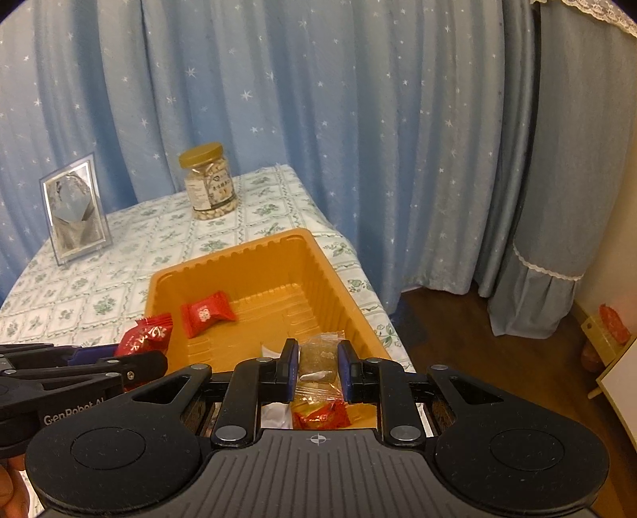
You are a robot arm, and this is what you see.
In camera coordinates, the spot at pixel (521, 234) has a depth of 95.9 cm.
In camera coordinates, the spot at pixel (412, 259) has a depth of 127.9 cm.
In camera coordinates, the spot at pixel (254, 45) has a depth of 58.0 cm.
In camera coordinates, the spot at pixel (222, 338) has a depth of 33.9 cm.
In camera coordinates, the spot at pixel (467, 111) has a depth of 84.9 cm.
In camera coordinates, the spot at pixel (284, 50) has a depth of 64.6 cm.
